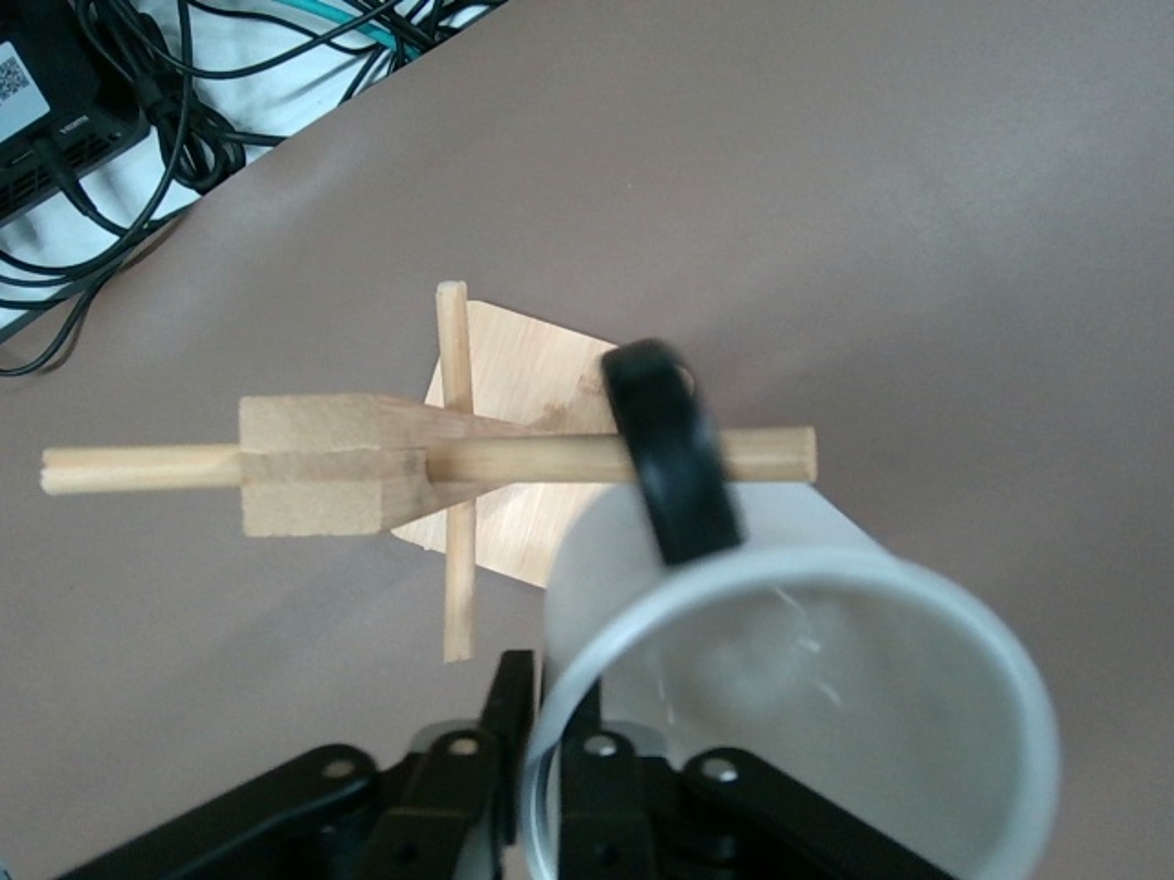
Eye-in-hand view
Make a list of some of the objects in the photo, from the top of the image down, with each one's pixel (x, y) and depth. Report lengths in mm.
- black cable: [44, 149]; 463 mm
- black cable: [145, 222]; 452 mm
- black cable: [65, 340]; 480 mm

